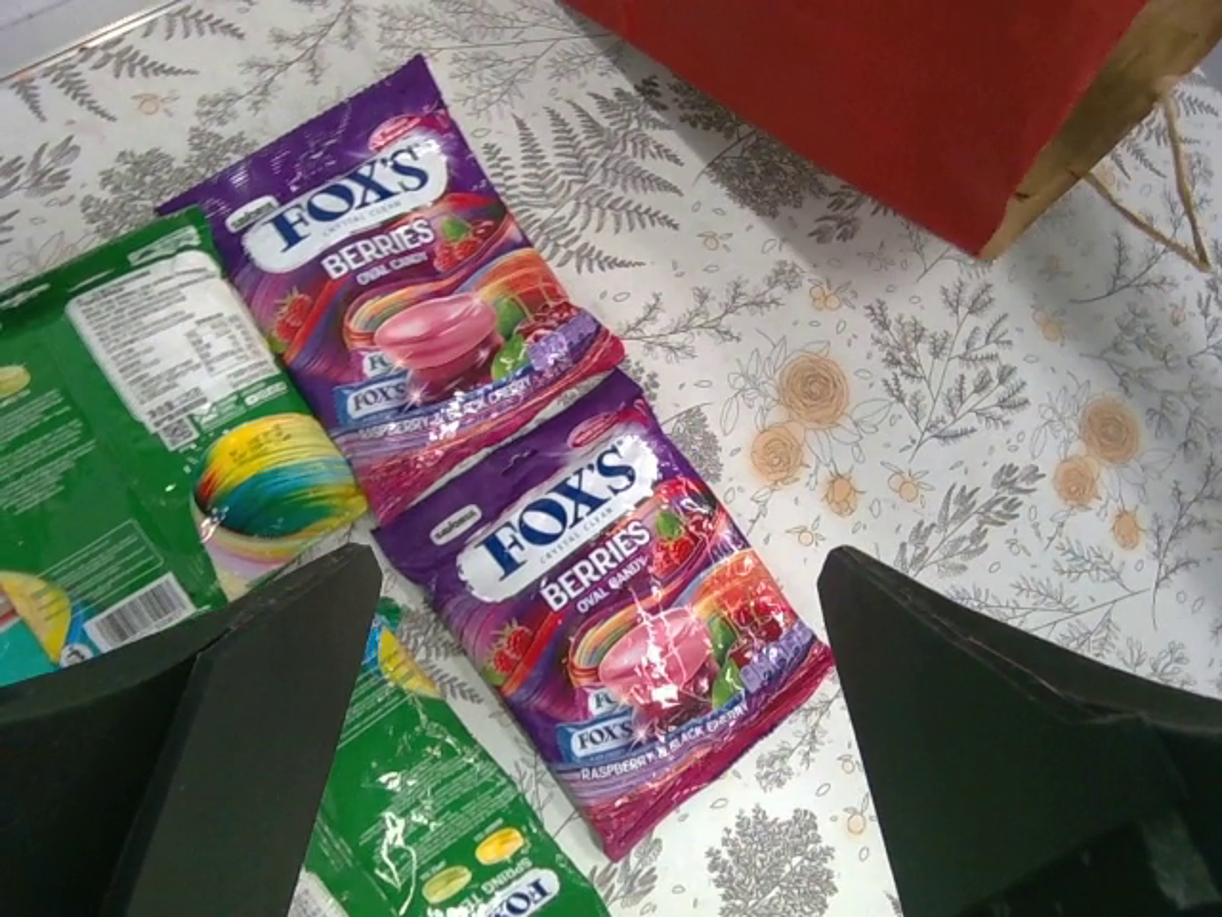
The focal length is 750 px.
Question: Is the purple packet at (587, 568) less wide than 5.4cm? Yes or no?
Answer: No

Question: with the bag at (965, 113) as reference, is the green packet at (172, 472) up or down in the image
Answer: down

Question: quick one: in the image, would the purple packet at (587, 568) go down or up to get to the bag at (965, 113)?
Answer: up

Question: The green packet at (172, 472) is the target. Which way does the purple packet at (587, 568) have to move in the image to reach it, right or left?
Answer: left

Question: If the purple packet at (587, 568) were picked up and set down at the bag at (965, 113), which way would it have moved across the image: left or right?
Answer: right

